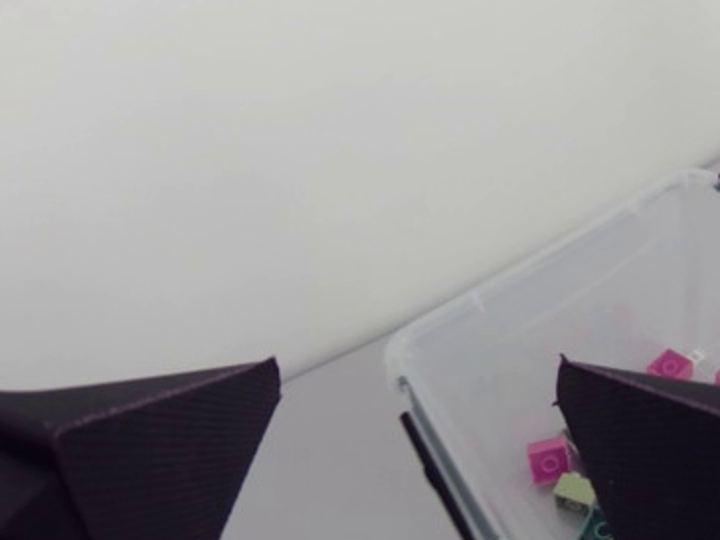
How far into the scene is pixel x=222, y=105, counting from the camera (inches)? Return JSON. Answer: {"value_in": 17.1}
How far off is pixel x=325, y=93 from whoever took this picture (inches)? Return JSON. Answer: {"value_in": 17.6}
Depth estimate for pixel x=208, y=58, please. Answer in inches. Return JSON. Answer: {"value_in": 16.1}
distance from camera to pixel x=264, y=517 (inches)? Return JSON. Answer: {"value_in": 15.9}
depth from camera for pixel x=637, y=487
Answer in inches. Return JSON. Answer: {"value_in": 2.5}
